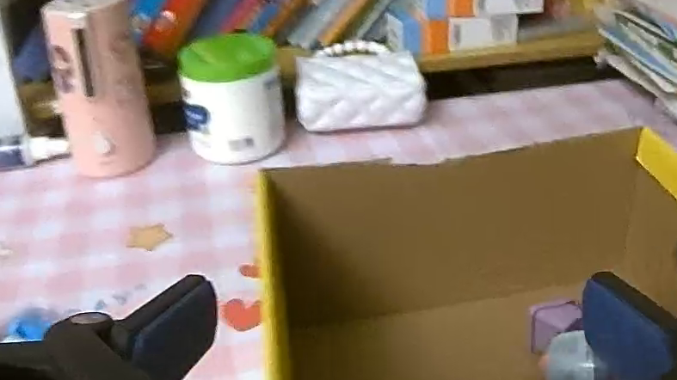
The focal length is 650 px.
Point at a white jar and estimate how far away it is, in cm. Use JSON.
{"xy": [229, 75], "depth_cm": 54.2}
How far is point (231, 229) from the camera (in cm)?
49.0
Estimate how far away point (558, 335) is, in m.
0.339
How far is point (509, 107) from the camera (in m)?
0.694
